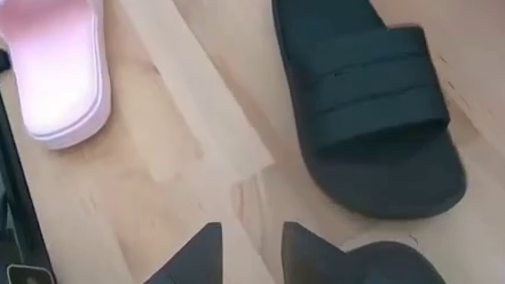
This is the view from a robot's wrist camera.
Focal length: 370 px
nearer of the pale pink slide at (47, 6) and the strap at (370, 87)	The strap.
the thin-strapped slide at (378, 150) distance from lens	25.5 cm.
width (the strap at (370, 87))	8.6 cm.
